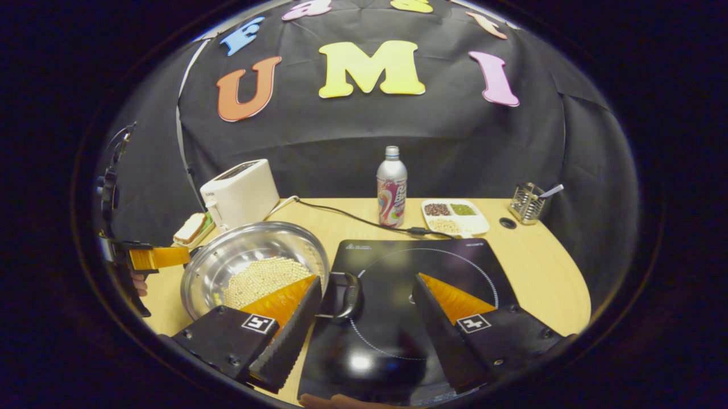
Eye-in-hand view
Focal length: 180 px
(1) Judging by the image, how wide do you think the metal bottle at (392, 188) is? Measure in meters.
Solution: 0.06 meters.
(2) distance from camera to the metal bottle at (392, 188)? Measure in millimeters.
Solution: 377 millimeters.
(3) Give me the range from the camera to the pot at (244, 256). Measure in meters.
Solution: 0.29 meters.
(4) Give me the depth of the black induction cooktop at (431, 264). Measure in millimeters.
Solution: 264 millimeters.
